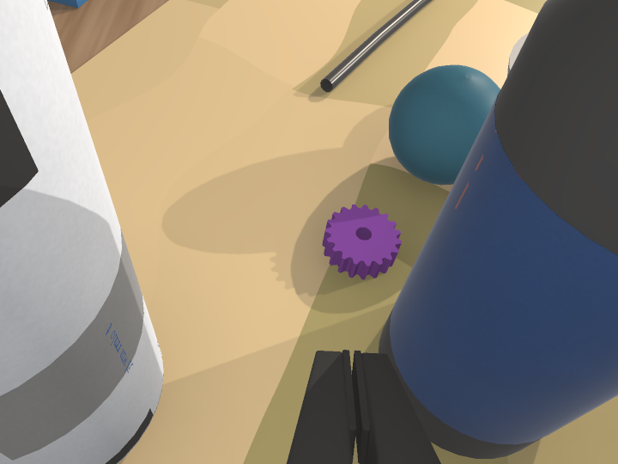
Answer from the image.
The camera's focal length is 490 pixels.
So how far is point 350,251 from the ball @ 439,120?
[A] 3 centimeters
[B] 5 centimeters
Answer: B
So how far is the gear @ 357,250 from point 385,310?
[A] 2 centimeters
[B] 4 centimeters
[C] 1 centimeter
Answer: A
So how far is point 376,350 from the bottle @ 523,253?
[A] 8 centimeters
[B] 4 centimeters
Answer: A
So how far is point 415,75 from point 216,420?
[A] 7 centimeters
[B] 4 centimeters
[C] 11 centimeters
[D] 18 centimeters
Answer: D
